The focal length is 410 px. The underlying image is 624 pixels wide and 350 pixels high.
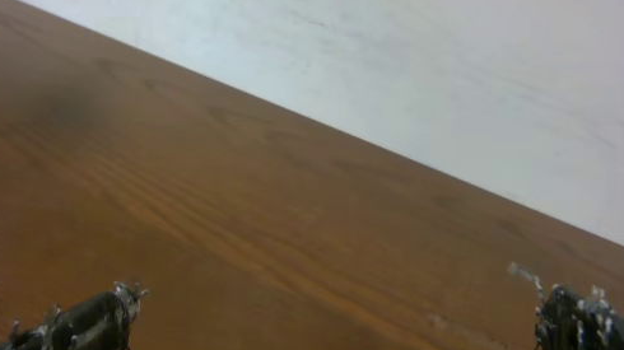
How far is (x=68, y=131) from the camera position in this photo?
1.483 ft

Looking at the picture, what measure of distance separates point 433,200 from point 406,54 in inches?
8.03

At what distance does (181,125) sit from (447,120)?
0.36 m

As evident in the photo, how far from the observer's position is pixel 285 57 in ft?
2.07

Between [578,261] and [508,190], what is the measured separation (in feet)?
0.44

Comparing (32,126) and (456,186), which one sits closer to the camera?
(32,126)

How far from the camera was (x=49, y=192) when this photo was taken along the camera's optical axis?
1.198 ft

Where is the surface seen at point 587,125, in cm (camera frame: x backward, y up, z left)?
(-51.7, 6.4, -35.5)

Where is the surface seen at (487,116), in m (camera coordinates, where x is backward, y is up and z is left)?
(-0.559, 0.080, -0.240)

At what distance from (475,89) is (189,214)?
402 mm

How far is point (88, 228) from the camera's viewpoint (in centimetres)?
34.0

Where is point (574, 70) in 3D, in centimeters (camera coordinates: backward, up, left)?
(-50.0, 13.0, -32.6)

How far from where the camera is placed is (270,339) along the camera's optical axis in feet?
0.96

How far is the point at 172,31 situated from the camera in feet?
2.25

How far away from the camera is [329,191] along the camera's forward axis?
0.48 meters

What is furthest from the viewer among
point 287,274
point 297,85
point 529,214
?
point 297,85

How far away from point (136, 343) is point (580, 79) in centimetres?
55.3

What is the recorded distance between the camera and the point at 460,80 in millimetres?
554

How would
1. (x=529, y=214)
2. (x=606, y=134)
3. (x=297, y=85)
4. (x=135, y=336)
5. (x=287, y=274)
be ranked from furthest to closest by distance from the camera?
1. (x=297, y=85)
2. (x=529, y=214)
3. (x=606, y=134)
4. (x=287, y=274)
5. (x=135, y=336)

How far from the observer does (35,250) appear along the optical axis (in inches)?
12.15

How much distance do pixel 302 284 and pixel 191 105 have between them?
1.130 feet

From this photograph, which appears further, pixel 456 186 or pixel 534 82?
pixel 456 186

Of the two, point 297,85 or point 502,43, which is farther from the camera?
point 297,85
